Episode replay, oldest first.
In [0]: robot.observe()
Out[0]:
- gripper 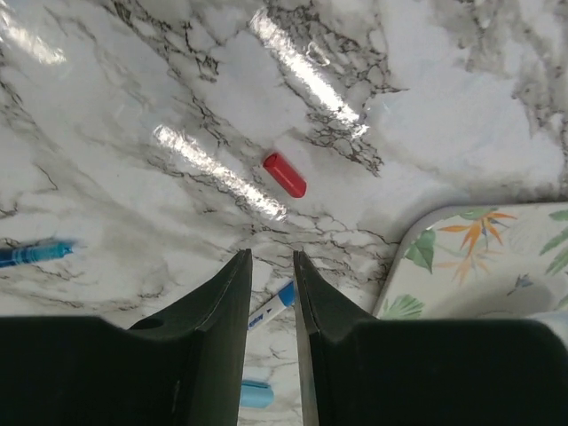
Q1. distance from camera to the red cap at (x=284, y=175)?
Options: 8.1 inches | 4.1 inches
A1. 8.1 inches

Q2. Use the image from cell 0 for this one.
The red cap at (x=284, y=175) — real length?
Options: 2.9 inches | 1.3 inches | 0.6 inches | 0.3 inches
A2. 1.3 inches

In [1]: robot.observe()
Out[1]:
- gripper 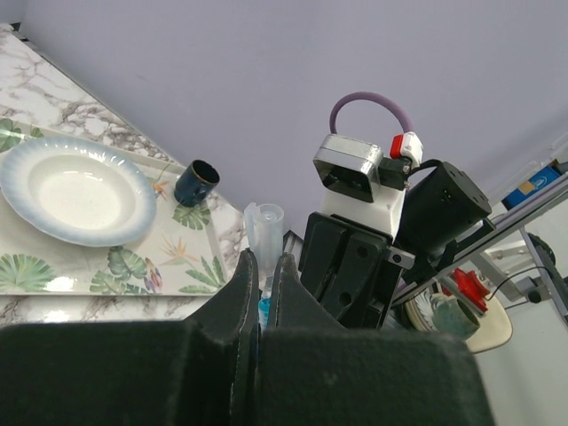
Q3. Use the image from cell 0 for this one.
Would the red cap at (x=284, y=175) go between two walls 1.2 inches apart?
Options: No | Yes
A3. Yes

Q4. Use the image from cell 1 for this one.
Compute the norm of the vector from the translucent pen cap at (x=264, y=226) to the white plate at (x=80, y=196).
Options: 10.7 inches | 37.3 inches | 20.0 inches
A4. 20.0 inches

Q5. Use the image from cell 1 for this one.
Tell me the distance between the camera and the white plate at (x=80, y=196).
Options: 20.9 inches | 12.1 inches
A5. 20.9 inches

